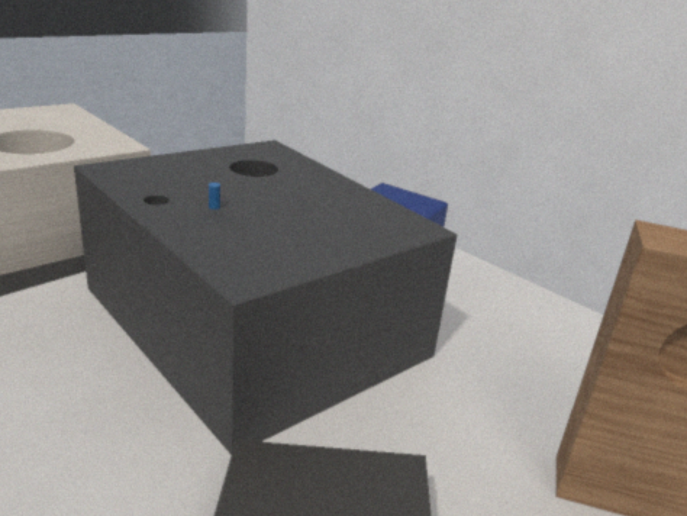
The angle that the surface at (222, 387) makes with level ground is 90°.
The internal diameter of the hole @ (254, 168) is 2.4 centimetres.
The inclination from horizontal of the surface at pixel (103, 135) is 0°.
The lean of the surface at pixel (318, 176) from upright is 90°.
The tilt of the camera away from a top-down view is 63°.
